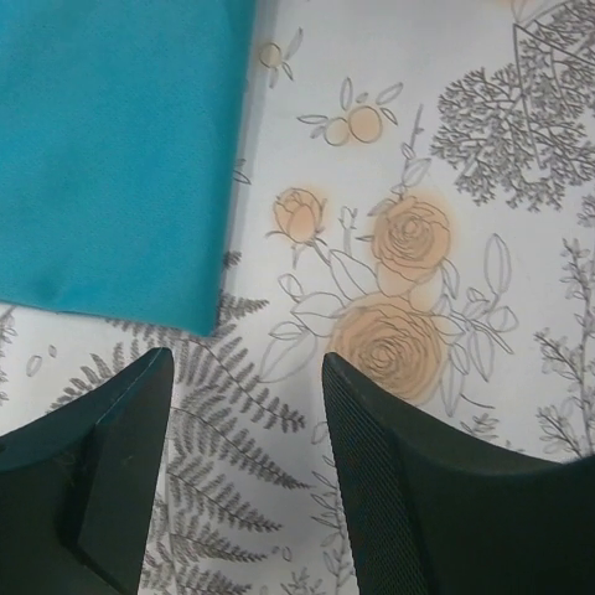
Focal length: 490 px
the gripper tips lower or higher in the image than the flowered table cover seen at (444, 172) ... lower
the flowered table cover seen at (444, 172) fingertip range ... 9.4 cm
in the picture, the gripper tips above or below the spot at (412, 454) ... above
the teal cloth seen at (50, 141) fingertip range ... 10.7 cm
